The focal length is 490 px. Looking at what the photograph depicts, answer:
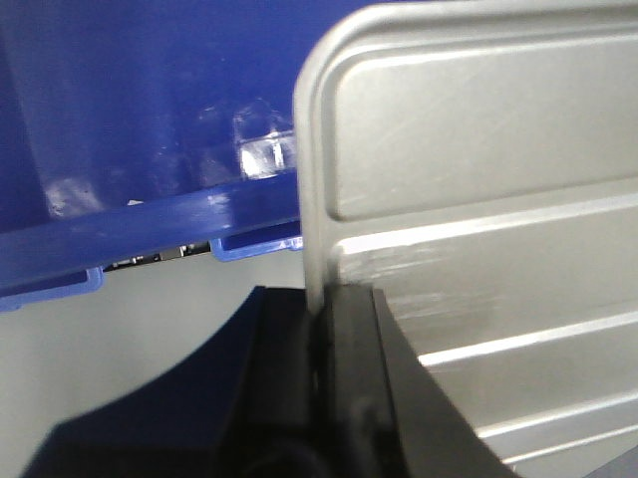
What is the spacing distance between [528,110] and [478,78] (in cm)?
1.6

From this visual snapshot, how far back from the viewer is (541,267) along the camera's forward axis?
140 mm

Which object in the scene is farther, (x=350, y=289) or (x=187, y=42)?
(x=187, y=42)

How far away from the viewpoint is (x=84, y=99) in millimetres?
301

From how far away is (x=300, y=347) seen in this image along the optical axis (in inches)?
3.48

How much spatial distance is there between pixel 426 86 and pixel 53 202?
0.264 meters

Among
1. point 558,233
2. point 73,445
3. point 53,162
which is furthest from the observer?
point 53,162

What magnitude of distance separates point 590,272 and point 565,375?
0.126ft

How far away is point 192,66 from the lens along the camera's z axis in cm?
30.9

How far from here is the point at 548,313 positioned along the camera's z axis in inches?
5.85

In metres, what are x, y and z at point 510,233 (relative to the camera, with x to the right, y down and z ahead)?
(0.055, 0.004, 0.133)

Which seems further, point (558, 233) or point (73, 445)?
point (558, 233)

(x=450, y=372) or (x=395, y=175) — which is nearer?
(x=395, y=175)

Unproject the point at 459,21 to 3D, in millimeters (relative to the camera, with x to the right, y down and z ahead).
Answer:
(32, -41, 104)

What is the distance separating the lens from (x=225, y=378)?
0.240 feet

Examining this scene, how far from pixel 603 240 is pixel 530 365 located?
0.045 metres

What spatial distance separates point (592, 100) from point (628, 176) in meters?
0.027

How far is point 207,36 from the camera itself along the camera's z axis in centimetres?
30.9

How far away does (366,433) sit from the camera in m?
0.066

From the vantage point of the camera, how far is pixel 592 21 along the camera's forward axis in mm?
114

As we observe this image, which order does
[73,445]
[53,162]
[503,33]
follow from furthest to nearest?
[53,162], [503,33], [73,445]

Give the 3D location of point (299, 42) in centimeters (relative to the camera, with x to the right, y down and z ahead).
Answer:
(-0.5, -11.2, 31.5)

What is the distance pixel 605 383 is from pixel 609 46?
11.2 cm
